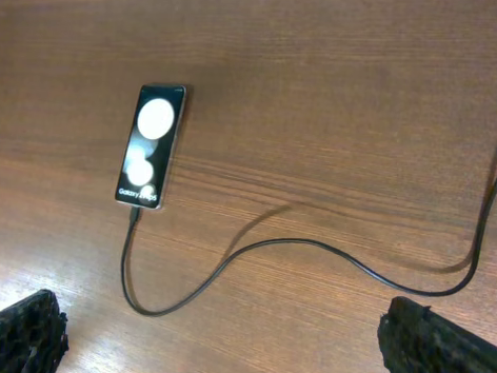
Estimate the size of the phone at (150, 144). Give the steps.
Real size ≈ 16.5 cm
Edge pixels: (136, 206), (164, 86)
Size in pixels = sqrt((164 - 136)^2 + (206 - 86)^2) = 123 px
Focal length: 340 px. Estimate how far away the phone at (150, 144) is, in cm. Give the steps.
Depth = focal length * real size / size in pixels = 340 * 16.5 / 123 = 45.6 cm
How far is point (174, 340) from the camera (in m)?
0.399
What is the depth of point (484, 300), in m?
0.305
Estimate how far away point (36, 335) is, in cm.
8.3
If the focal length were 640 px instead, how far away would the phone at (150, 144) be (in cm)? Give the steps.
Depth = focal length * real size / size in pixels = 640 * 16.5 / 123 = 85.9 cm
